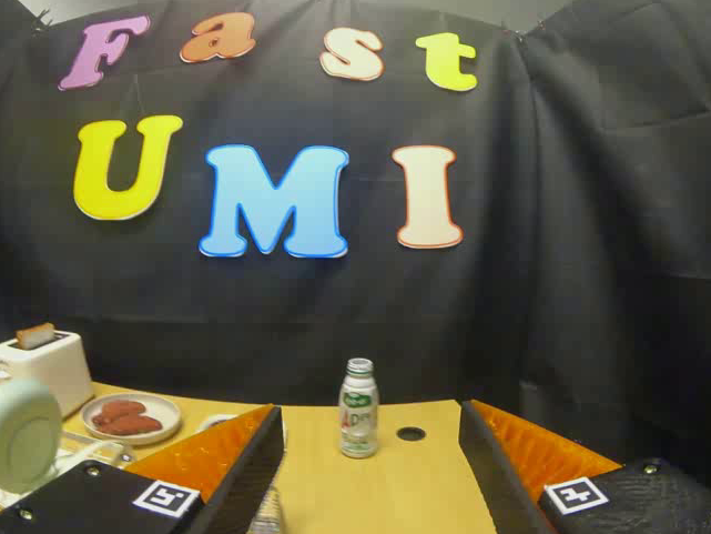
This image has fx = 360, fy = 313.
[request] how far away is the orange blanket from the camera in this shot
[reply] I can't see the orange blanket here.
[request] At which pixel can you see a bottle, and how far away, in centimetres?
[reply] (358, 409), 48.4 centimetres
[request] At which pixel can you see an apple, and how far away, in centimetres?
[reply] I don't see any apple in this image.
